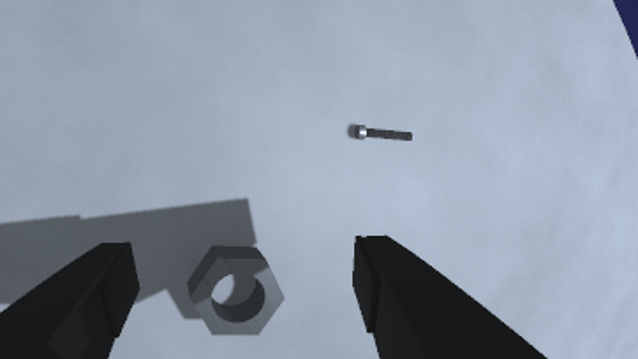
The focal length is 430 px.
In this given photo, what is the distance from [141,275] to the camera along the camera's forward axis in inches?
6.18

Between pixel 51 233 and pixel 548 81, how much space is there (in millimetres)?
264

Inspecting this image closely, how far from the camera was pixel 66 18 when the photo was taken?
134 millimetres

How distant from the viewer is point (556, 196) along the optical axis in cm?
23.6

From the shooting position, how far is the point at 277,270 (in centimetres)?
17.7

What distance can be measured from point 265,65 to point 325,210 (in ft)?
0.213

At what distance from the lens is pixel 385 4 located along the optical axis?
0.589 ft

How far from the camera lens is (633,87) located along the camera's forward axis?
0.858ft

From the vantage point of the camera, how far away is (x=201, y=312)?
0.151m

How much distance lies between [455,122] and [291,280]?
108 millimetres

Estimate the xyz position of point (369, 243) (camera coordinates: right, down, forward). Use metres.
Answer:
(0.015, 0.018, 0.122)

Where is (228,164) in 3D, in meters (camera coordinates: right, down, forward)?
(-0.035, -0.006, 0.164)

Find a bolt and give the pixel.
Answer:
[381,134]

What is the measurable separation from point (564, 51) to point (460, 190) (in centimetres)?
11.8

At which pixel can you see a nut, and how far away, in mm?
(242, 312), 165 mm

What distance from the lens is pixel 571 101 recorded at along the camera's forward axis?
232 mm
